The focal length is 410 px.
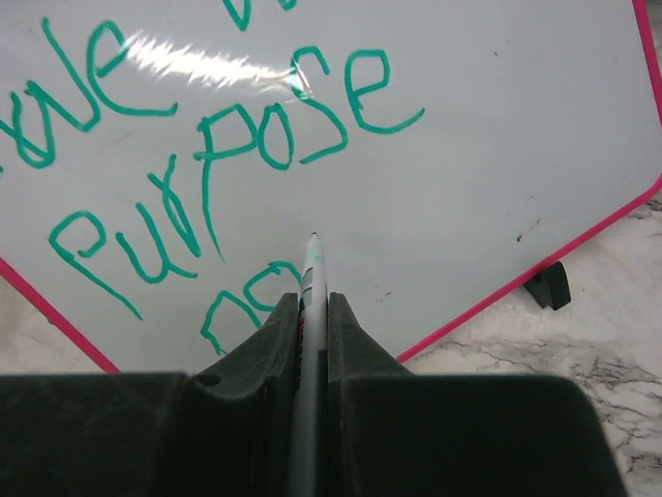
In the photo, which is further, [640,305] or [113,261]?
[640,305]

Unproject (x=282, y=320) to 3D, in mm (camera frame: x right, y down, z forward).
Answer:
(-14, 19, 113)

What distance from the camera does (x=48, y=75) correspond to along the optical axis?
0.181m

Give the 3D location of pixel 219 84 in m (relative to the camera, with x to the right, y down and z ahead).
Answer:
(-0.053, -0.078, 0.189)

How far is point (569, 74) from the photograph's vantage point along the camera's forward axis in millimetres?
201

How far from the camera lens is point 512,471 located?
0.029 m

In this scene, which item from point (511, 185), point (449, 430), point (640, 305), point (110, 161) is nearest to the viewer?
point (449, 430)

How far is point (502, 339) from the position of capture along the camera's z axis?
27.2 cm

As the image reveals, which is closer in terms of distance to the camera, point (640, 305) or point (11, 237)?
point (11, 237)

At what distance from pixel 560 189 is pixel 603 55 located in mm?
68

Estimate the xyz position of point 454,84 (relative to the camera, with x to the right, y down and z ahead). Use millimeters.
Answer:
(59, -82, 199)

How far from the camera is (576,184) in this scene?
8.69 inches

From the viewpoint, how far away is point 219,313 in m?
0.226

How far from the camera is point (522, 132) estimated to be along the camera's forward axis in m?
0.209

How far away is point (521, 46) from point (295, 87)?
0.367 ft

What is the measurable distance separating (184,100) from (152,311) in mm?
112

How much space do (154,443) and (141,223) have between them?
19.7 centimetres

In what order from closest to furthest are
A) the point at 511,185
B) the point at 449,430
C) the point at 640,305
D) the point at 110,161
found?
1. the point at 449,430
2. the point at 110,161
3. the point at 511,185
4. the point at 640,305

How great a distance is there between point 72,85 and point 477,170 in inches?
7.88

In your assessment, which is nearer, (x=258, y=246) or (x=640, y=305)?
(x=258, y=246)

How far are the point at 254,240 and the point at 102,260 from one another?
80 millimetres

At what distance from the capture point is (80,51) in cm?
17.9

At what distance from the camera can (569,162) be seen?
0.216 meters
